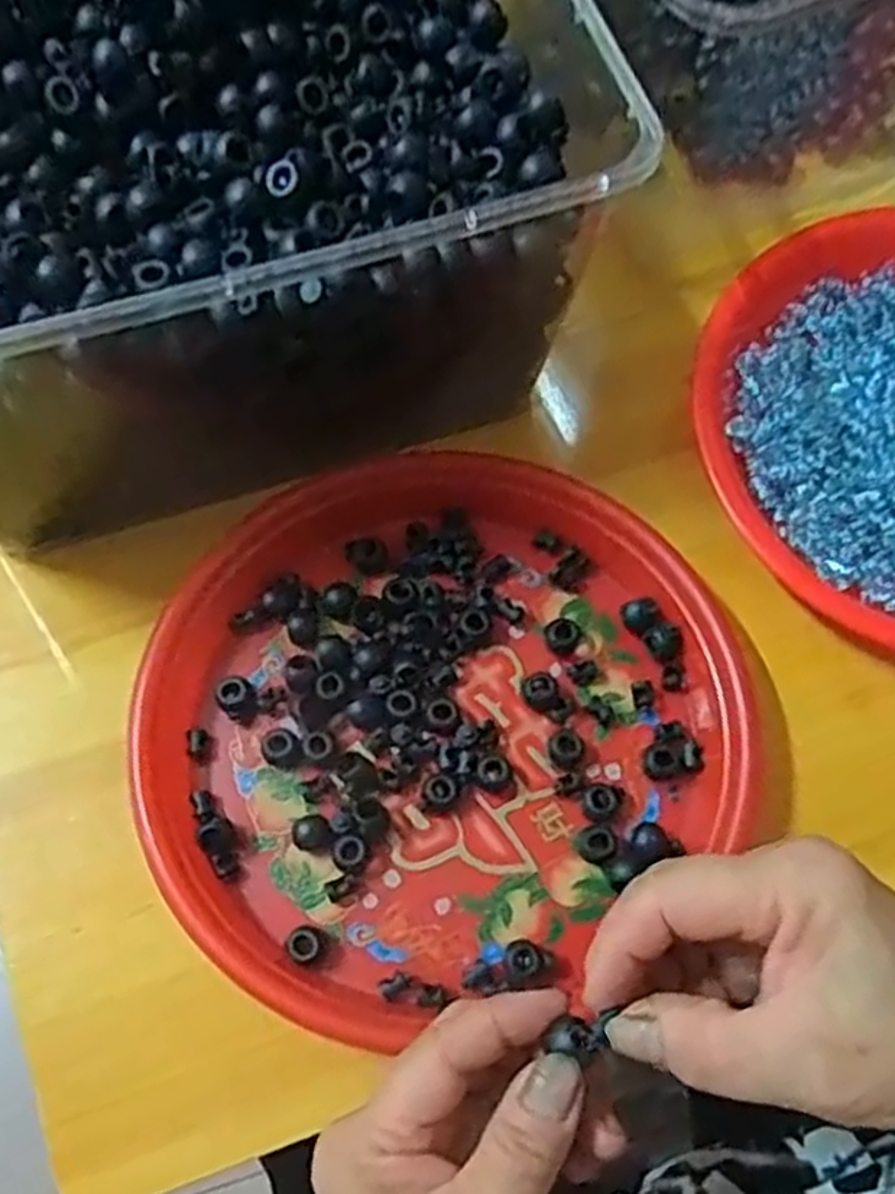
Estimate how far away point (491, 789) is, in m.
0.368
